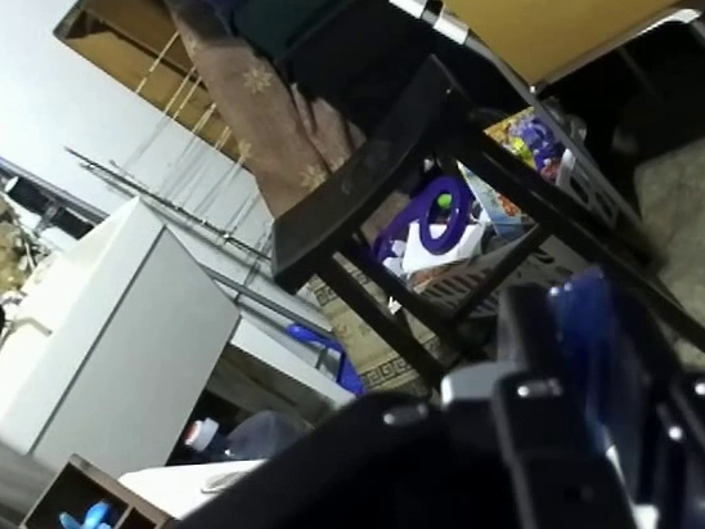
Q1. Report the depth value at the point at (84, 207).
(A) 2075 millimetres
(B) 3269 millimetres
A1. (B) 3269 millimetres

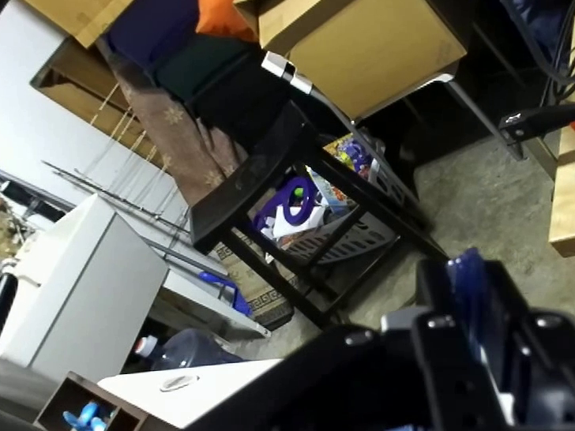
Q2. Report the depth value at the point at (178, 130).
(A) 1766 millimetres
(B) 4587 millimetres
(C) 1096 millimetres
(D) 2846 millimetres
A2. (D) 2846 millimetres

